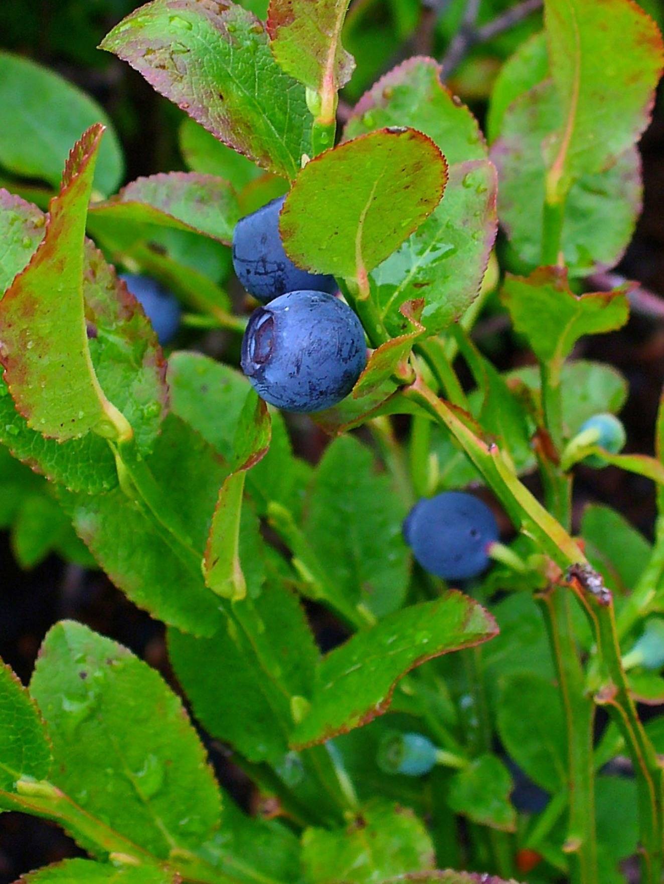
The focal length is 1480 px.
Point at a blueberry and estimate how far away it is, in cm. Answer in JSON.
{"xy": [303, 351], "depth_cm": 8.7}
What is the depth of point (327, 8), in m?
0.086
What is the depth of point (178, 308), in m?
0.139
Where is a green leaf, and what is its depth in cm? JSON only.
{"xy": [124, 741], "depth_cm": 10.8}
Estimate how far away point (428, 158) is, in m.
0.084
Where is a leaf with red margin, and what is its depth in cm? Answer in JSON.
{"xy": [231, 503], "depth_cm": 9.5}
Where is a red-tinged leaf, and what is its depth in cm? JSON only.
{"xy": [386, 663], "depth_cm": 10.3}
